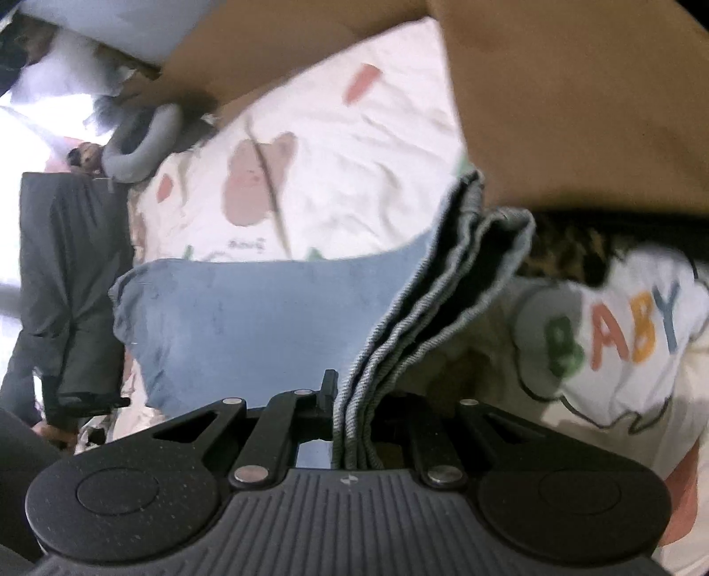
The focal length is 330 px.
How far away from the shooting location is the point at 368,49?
408 millimetres

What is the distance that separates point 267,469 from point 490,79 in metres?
0.25

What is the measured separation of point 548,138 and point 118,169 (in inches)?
39.03

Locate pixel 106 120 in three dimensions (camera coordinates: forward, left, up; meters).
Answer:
(0.656, 0.764, 0.559)

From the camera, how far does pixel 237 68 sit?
567 mm

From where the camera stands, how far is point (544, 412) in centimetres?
21.7

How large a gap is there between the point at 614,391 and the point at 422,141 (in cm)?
31.4

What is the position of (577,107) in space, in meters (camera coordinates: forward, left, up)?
(0.143, -0.137, 0.122)

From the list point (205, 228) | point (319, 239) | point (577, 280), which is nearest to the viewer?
point (577, 280)

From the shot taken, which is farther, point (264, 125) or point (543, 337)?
point (264, 125)

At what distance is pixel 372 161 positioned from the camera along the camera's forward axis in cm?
37.5

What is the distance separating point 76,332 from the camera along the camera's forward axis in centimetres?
74.8

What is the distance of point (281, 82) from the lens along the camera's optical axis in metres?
0.57

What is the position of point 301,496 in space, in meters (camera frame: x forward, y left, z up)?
(0.052, 0.010, -0.035)

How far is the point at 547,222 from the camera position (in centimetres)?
21.1

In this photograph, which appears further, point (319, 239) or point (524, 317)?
point (319, 239)

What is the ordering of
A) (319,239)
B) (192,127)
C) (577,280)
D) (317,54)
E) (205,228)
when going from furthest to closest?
(192,127) > (205,228) > (317,54) > (319,239) > (577,280)

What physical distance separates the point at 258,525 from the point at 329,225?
37.8cm

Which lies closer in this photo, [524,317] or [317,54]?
[524,317]

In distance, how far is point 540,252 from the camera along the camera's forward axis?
0.731 feet

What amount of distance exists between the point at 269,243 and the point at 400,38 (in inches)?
14.83

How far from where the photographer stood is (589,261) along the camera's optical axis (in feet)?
0.66

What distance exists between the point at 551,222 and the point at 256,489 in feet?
0.81
